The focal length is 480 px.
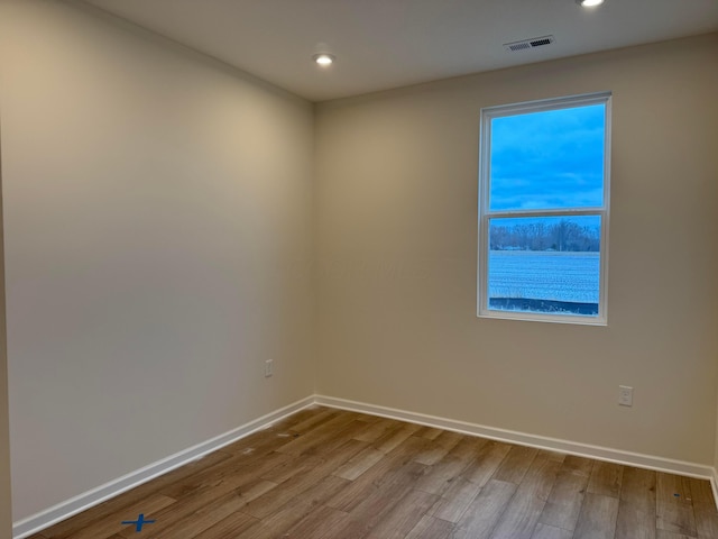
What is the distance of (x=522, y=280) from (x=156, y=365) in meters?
2.45

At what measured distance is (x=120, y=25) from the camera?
102 inches

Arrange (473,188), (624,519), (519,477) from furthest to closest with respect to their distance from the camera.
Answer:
(473,188), (519,477), (624,519)

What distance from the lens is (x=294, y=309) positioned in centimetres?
396

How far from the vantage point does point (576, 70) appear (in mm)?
3082

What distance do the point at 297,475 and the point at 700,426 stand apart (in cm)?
239

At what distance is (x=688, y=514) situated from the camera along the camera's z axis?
8.04 feet

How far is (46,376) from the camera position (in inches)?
90.7

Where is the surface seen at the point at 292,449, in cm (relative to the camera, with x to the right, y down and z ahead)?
(-45, 121, 325)

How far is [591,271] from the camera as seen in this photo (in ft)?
10.3

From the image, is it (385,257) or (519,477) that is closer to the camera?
(519,477)

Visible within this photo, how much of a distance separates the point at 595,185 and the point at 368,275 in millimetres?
1755

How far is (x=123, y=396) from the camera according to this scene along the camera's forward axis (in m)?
2.65

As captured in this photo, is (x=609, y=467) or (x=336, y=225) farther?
(x=336, y=225)

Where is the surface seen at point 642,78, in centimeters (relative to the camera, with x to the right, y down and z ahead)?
(171, -115, 292)

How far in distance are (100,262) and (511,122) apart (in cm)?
277

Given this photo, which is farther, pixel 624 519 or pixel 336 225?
pixel 336 225

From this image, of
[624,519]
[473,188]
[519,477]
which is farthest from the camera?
[473,188]

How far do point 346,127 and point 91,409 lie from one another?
8.89 feet

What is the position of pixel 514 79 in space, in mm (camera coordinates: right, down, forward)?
(1053, -1289, 3279)

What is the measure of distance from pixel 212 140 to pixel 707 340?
3.24 metres

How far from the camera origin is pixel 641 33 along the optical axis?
2.73m

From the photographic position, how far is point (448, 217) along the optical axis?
3.55 m
